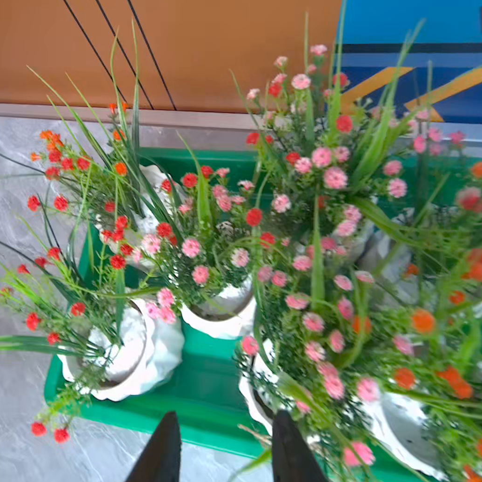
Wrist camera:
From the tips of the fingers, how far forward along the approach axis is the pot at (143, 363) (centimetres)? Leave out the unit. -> 13.1
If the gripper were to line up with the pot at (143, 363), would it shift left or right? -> left
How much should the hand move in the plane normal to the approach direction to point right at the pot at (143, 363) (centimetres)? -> left 7.0 and down 10.7
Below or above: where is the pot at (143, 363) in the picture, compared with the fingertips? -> above
